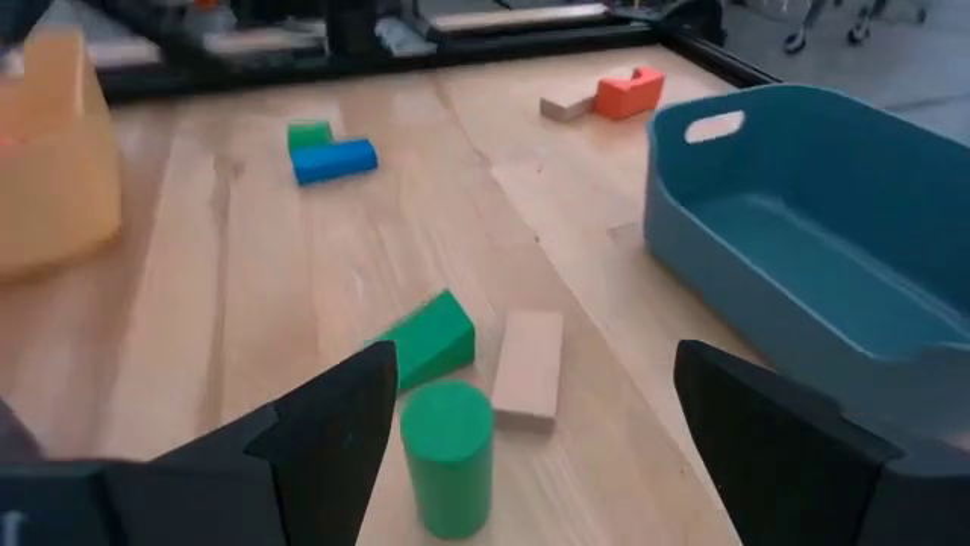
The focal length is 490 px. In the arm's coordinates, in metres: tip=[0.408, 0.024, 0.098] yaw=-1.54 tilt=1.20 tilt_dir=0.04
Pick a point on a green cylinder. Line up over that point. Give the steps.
Green cylinder: pixel (447, 437)
Spot straight below the gripper: (523, 539)
Gap right in the image ~ -0.024 m
Gap up in the image ~ 0.008 m
Image right, in the arm's axes = (cos(yaw), sin(yaw)) = (cos(-1.54), sin(-1.54)) = (0.031, -1.000)
Image up, in the arm's axes = (-sin(yaw), cos(yaw)) = (1.000, 0.031)
Move = gap right * image right + gap up * image up = -0.024 * (0.031, -1.000) + 0.008 * (1.000, 0.031) = (0.007, 0.024) m
New position = tip + move = (0.408, 0.024) + (0.007, 0.024) = (0.415, 0.048) m
Length of the move = sqrt(0.007**2 + 0.024**2) = 0.025 m
Already lined up (within 0.02 m)? 0.025 >= 0.02, so no
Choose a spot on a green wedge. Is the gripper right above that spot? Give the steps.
Green wedge: pixel (422, 340)
Spot straight below the gripper: (523, 539)
Gap right in the image ~ -0.044 m
Gap up in the image ~ 0.080 m
Image right, in the arm's axes = (cos(yaw), sin(yaw)) = (cos(-1.54), sin(-1.54)) = (0.031, -1.000)
Image up, in the arm's axes = (-sin(yaw), cos(yaw)) = (1.000, 0.031)
Move = gap right * image right + gap up * image up = -0.044 * (0.031, -1.000) + 0.080 * (1.000, 0.031) = (0.079, 0.046) m
New position = tip + move = (0.408, 0.024) + (0.079, 0.046) = (0.487, 0.070) m
Length of the move = sqrt(0.079**2 + 0.046**2) = 0.091 m
Lined up (within 0.02 m)? 0.091 >= 0.02, so no
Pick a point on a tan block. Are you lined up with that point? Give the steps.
Tan block: pixel (528, 366)
Spot straight below the gripper: (523, 539)
Gap right in the image ~ 0.005 m
Gap up in the image ~ 0.069 m
Image right, in the arm's axes = (cos(yaw), sin(yaw)) = (cos(-1.54), sin(-1.54)) = (0.031, -1.000)
Image up, in the arm's axes = (-sin(yaw), cos(yaw)) = (1.000, 0.031)
Move = gap right * image right + gap up * image up = 0.005 * (0.031, -1.000) + 0.069 * (1.000, 0.031) = (0.069, -0.003) m
New position = tip + move = (0.408, 0.024) + (0.069, -0.003) = (0.477, 0.021) m
Length of the move = sqrt(0.069**2 + (-0.003)**2) = 0.069 m
Lined up (within 0.02 m)? 0.069 >= 0.02, so no
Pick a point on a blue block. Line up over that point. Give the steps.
Blue block: pixel (328, 155)
Spot straight below the gripper: (523, 539)
Gap right in the image ~ -0.129 m
Gap up in the image ~ 0.251 m
Image right, in the arm's axes = (cos(yaw), sin(yaw)) = (cos(-1.54), sin(-1.54)) = (0.031, -1.000)
Image up, in the arm's axes = (-sin(yaw), cos(yaw)) = (1.000, 0.031)
Move = gap right * image right + gap up * image up = -0.129 * (0.031, -1.000) + 0.251 * (1.000, 0.031) = (0.247, 0.137) m
New position = tip + move = (0.408, 0.024) + (0.247, 0.137) = (0.655, 0.161) m
Length of the move = sqrt(0.247**2 + 0.137**2) = 0.282 m
Already lined up (within 0.02 m)? 0.282 >= 0.02, so no
